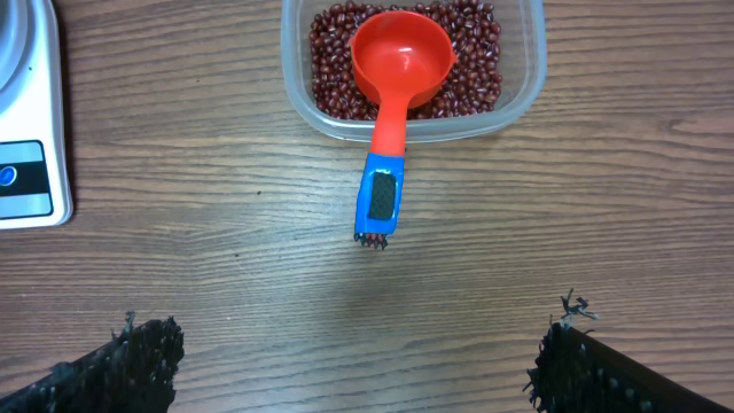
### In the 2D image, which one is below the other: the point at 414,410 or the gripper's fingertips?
The point at 414,410

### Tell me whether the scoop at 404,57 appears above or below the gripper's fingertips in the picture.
Above

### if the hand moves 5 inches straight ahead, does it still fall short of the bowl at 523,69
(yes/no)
Yes

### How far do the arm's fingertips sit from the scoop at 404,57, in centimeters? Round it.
22

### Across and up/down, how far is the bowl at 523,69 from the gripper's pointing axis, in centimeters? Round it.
right 10 and up 5

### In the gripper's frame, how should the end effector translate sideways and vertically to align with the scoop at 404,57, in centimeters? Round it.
right 3 and up 6

